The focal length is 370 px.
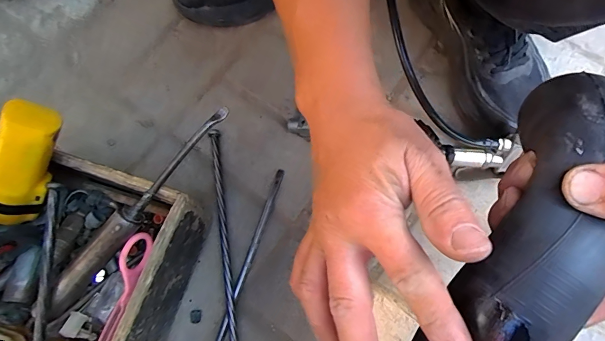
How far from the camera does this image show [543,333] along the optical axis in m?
0.156

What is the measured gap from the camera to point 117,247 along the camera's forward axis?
0.329 meters

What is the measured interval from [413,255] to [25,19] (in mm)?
584

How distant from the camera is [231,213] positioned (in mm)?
416

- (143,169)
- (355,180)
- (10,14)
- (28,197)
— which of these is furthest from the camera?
(10,14)

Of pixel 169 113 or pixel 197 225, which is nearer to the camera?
pixel 197 225

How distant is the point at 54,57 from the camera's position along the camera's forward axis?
47.9cm

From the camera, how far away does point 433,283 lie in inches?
6.68

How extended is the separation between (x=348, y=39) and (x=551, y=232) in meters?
0.152

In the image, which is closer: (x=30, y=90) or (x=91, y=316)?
(x=91, y=316)

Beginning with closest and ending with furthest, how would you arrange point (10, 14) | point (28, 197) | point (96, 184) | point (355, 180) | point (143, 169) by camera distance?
point (355, 180) < point (28, 197) < point (96, 184) < point (143, 169) < point (10, 14)

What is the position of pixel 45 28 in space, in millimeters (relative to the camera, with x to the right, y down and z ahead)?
(-346, -191, 492)

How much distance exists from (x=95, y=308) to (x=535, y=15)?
1.522 feet

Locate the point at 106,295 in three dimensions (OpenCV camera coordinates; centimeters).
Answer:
(-19.1, 12.1, 35.5)

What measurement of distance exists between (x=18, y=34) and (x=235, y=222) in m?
0.391

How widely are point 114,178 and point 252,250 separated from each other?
0.160m

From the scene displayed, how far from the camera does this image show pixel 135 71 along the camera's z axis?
477 millimetres

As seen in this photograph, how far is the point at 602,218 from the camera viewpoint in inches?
6.23

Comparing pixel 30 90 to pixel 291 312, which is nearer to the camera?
pixel 291 312

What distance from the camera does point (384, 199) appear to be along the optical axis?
18.0 cm

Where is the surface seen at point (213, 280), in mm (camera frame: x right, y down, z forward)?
(-98, 121, 402)

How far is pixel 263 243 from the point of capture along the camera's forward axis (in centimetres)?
40.9

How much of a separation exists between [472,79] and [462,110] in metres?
0.042
